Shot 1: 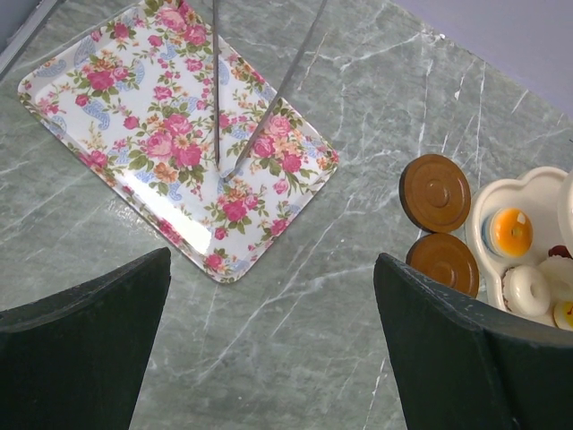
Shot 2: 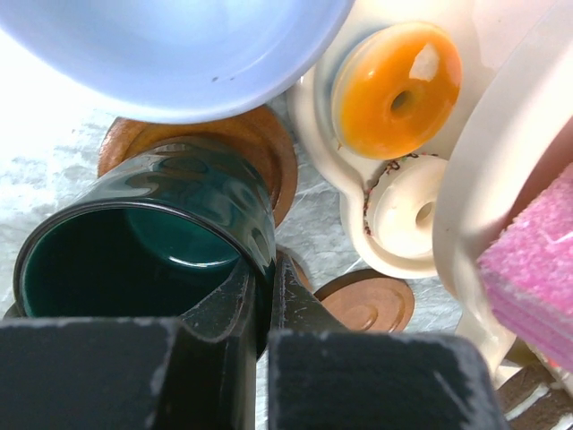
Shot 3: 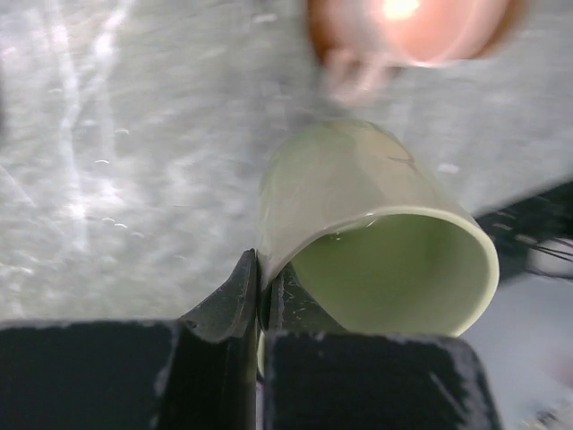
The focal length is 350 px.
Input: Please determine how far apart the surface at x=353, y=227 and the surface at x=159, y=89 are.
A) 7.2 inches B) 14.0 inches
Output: A) 7.2 inches
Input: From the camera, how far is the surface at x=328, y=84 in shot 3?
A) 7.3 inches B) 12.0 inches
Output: B) 12.0 inches
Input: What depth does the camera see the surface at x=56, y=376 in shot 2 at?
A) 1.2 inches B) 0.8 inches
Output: A) 1.2 inches
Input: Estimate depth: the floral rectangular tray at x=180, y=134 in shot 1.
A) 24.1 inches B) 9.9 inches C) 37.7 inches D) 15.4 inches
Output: D) 15.4 inches
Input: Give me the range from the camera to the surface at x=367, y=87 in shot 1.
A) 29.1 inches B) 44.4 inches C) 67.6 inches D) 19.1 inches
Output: D) 19.1 inches
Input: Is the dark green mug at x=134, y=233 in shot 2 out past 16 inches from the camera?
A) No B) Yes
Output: A) No
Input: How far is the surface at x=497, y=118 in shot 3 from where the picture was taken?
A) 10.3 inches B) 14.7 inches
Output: B) 14.7 inches
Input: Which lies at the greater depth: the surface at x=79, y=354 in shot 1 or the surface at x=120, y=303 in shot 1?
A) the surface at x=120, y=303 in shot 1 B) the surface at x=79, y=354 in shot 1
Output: A) the surface at x=120, y=303 in shot 1
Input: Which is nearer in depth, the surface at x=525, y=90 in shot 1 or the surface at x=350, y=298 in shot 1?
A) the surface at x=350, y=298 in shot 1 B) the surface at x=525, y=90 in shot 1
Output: A) the surface at x=350, y=298 in shot 1
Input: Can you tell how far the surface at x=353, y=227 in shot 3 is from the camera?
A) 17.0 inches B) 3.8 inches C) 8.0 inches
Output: C) 8.0 inches
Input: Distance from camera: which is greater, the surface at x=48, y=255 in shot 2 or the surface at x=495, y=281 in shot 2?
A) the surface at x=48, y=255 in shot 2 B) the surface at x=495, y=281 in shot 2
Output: A) the surface at x=48, y=255 in shot 2
